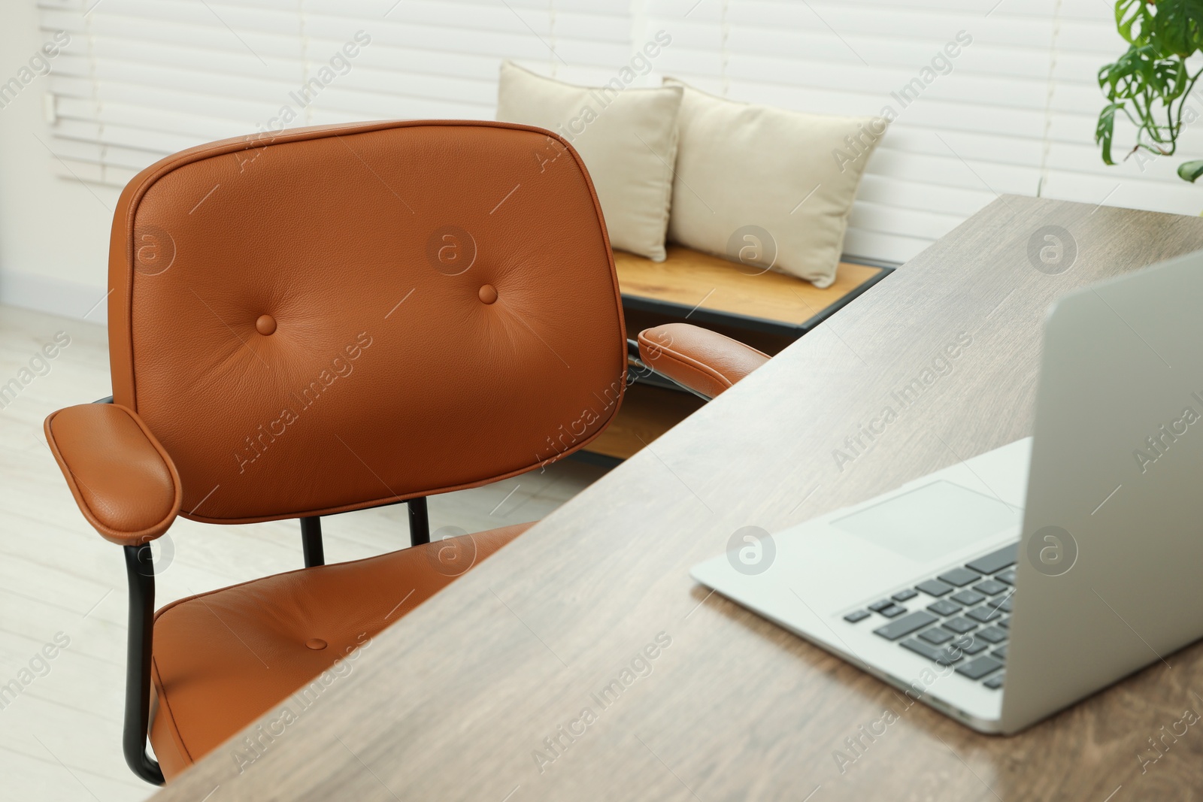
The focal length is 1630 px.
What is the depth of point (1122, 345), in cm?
121.3
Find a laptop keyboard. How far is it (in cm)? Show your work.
Location: (954, 617)
Edges: (846, 621), (1010, 607)
Size in the image = sqrt((1010 - 846)^2 + (621 - 607)^2) = 165 px
Physical size: about 13.2 cm
Distance = focal length * physical size / size in the image = 1630 * 13.2 / 165 = 130.4 cm
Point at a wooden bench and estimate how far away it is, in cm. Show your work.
Location: (716, 310)
Edges: (586, 455), (889, 264)
Size in the image = sqrt((889 - 586)^2 + (455 - 264)^2) = 358 px
Physical size: about 61.3 cm
Distance = focal length * physical size / size in the image = 1630 * 61.3 / 358 = 279.1 cm
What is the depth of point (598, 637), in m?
1.29
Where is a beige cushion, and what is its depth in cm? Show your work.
Location: (768, 184)
Edges: (677, 162), (852, 201)
Size in the image = sqrt((852 - 677)^2 + (201 - 162)^2) = 179 px
Physical size: about 30.9 cm
Distance = focal length * physical size / size in the image = 1630 * 30.9 / 179 = 281.4 cm
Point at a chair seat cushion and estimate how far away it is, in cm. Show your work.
Location: (284, 639)
Edges: (150, 725), (529, 523)
Size in the image = sqrt((529 - 150)^2 + (725 - 523)^2) = 429 px
Physical size: about 44.3 cm
Distance = focal length * physical size / size in the image = 1630 * 44.3 / 429 = 168.3 cm
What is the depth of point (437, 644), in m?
1.28
